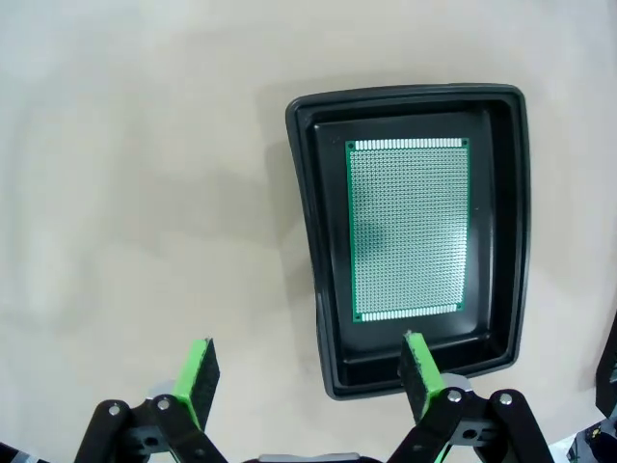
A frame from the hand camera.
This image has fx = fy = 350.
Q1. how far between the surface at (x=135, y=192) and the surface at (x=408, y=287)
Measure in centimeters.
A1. Roughly 19.4 cm in a straight line.

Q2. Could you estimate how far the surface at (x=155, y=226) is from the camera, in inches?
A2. The camera is 8.6 in from the surface at (x=155, y=226).

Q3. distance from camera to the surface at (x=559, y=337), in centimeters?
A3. About 24.1 cm.

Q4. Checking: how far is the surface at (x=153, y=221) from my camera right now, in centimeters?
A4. 21.8 cm or so.

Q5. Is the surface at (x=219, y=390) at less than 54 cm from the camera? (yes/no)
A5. Yes.

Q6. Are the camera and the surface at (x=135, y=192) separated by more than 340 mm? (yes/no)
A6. No.

